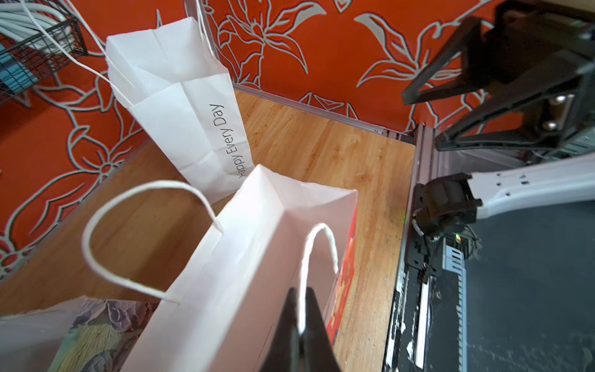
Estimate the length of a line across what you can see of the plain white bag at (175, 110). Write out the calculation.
Actual span ≈ 13.8 cm
Endpoints: (143, 128), (231, 82)
Apparent span = √((231 - 143)² + (128 - 82)²) = 99 px
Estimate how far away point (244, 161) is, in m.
0.46
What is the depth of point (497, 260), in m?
0.44
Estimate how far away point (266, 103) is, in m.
0.69
